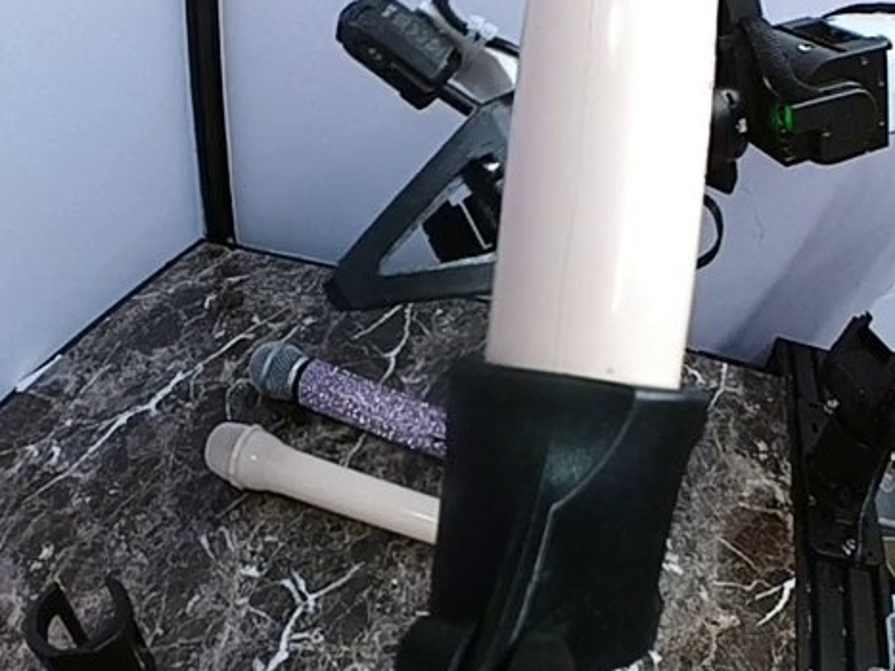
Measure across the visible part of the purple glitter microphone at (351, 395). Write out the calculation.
Actual size ≈ 3.7 cm
Edge pixels: (343, 420), (358, 376)
Apparent size = √((358 - 343)² + (420 - 376)²) = 46 px
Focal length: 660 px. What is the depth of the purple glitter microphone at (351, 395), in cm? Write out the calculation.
Depth = focal length · actual size / apparent size = 660 · 3.7 / 46 = 53.1 cm
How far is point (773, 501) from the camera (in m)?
0.505
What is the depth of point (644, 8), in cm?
8.3
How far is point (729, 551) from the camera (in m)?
0.462
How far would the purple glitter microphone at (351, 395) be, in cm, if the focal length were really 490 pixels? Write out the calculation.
Depth = focal length · actual size / apparent size = 490 · 3.7 / 46 = 39.4 cm
